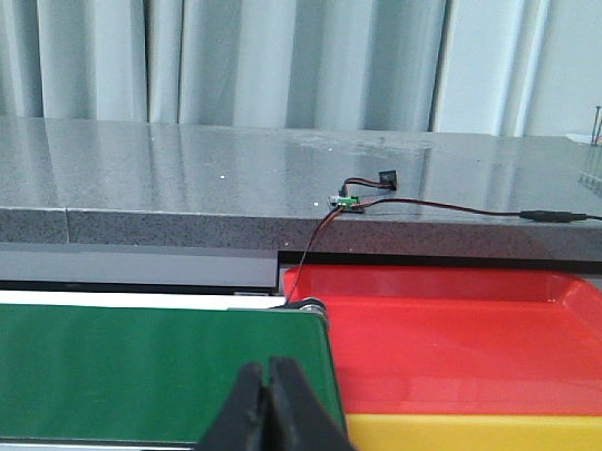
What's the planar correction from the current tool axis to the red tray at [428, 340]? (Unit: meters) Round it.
Right by 0.15 m; down by 0.19 m
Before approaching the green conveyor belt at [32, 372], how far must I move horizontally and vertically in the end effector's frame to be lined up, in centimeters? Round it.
Left by 15 cm; down by 12 cm
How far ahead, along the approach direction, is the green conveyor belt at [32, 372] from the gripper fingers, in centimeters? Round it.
20 cm
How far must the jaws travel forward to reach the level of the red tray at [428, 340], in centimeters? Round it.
37 cm
